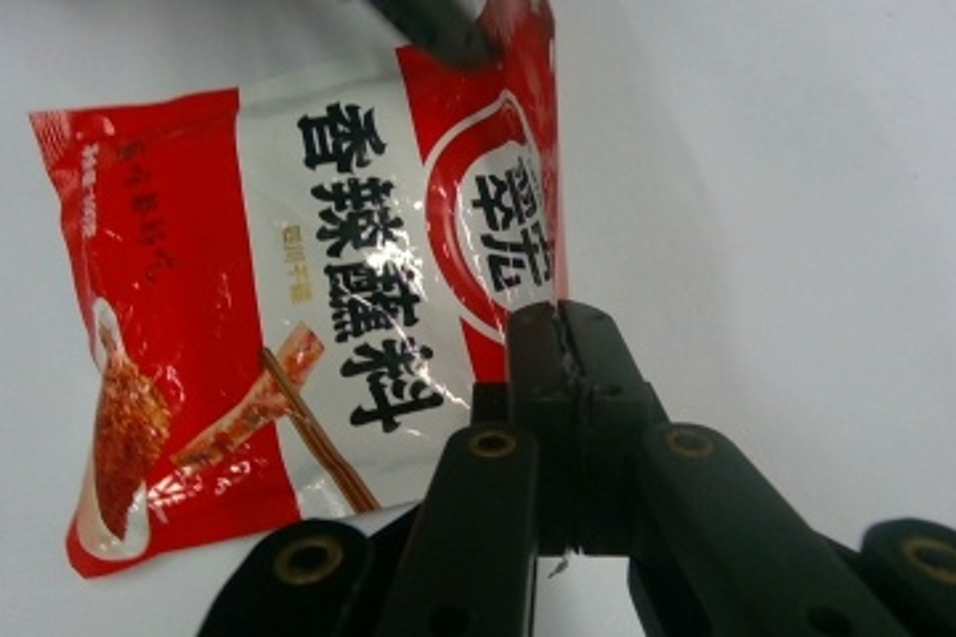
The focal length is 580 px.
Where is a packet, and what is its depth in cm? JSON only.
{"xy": [314, 229], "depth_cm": 18.3}
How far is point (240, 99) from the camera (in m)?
0.205
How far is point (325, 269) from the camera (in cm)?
17.9
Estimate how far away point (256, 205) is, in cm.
18.3
